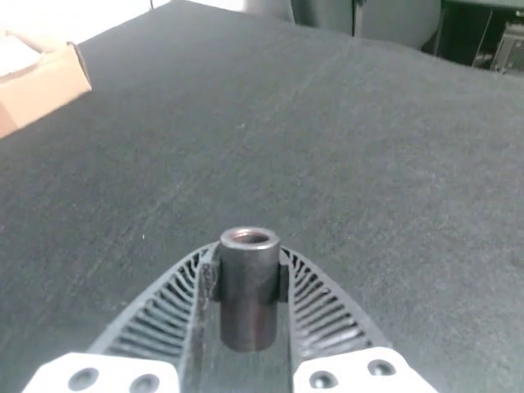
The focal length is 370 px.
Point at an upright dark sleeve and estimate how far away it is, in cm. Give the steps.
Pixel: (248, 286)
Opposite edges: (248, 226), (248, 351)
Size in pixels = 351 - 226 = 125 px
Physical size ≈ 4.2 cm
Depth = focal length · physical size / size in pixels = 370 · 4.2 / 125 = 12.4 cm
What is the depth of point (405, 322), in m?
0.198
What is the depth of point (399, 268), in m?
0.221
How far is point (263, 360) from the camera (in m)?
0.190
